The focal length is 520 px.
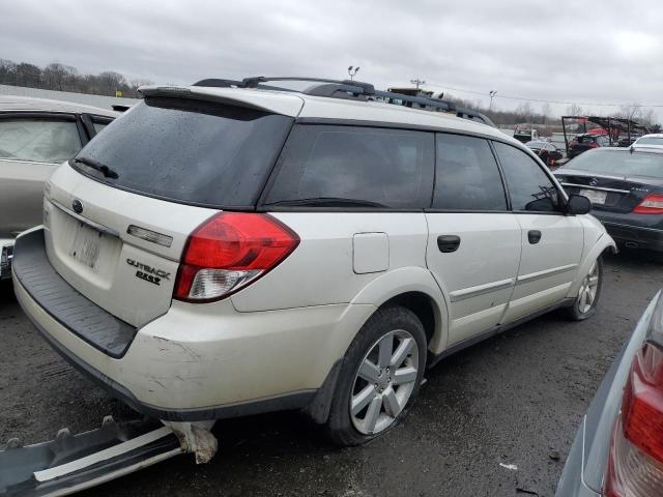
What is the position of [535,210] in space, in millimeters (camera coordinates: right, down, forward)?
(1449, -269, 3691)

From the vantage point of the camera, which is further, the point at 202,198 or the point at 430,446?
the point at 430,446

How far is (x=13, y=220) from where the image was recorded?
3920 millimetres

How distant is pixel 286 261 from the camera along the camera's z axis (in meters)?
2.05

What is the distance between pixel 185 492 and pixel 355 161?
169 centimetres

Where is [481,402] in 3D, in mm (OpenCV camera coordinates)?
(936, 961, 3242)

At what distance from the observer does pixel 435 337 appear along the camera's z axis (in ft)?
9.82

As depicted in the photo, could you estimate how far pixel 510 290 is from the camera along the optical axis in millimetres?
3447

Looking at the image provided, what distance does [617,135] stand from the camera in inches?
783

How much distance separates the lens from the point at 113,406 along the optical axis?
9.30 feet

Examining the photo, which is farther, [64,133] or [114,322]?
[64,133]

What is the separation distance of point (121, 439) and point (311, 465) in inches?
34.8

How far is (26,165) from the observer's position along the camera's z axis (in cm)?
405

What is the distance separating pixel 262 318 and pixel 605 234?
12.8ft

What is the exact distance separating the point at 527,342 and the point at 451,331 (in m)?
1.55

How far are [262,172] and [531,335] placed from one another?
322 centimetres

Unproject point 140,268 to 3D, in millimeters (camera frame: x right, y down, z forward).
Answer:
(-766, 81, 2080)

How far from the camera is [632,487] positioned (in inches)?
49.2

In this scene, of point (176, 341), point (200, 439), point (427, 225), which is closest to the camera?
point (176, 341)

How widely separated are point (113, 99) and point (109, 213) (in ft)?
63.7

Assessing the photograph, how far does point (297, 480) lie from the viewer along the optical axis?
7.87 ft

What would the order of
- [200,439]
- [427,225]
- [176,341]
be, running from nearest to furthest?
[176,341]
[200,439]
[427,225]

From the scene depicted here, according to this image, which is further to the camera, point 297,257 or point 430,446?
point 430,446
